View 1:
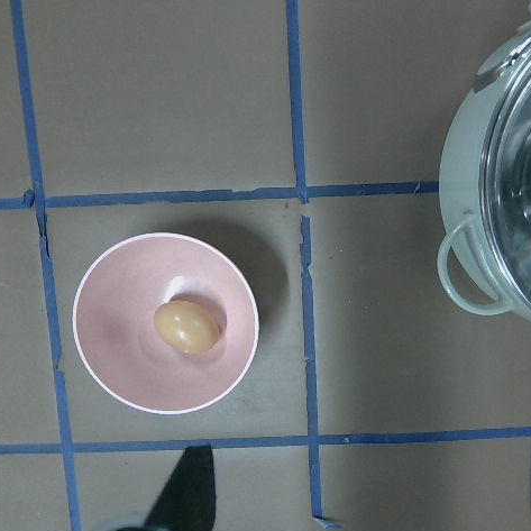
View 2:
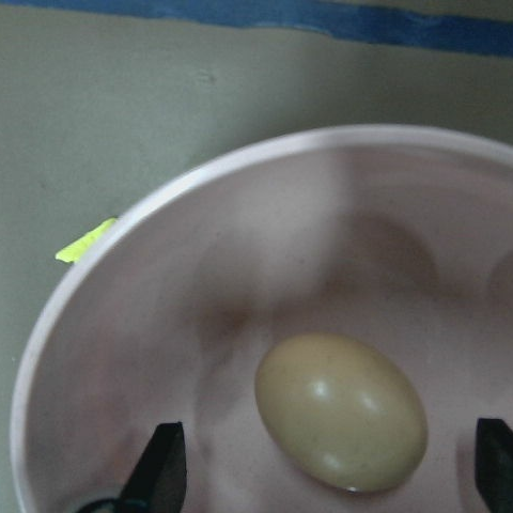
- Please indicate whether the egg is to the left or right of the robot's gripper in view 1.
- left
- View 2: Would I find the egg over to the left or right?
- right
